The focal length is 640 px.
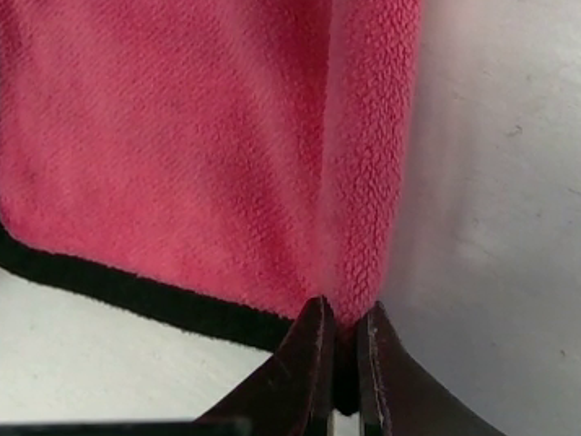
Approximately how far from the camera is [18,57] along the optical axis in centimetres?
20.0

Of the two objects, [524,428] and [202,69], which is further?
[202,69]

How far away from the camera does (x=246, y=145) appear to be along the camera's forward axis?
0.17m

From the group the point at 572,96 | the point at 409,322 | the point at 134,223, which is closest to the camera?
the point at 572,96

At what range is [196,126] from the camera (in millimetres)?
171

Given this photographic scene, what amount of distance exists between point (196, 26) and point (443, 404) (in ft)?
0.39

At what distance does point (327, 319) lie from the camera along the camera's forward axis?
5.13 inches

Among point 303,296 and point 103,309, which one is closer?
point 303,296

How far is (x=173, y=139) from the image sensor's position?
17.5 centimetres

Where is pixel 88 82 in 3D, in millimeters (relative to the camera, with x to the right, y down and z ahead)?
(-56, -38, 187)

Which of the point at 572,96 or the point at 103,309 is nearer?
the point at 572,96

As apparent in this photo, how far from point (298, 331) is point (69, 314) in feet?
0.36

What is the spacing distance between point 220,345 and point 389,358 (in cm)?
8.3

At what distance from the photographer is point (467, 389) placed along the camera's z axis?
14.6 centimetres

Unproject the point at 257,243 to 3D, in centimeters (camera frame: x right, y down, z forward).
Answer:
(-0.8, 0.6, 16.4)

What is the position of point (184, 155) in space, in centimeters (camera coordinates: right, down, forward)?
(-2.8, -1.6, 17.4)

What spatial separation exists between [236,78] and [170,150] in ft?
0.09

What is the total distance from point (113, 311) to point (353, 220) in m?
0.09

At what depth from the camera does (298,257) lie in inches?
6.26

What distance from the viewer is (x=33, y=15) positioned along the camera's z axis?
0.20 m

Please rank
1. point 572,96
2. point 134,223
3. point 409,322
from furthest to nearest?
point 134,223
point 409,322
point 572,96

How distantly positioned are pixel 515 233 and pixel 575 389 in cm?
3.7

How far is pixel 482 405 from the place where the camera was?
0.475 feet
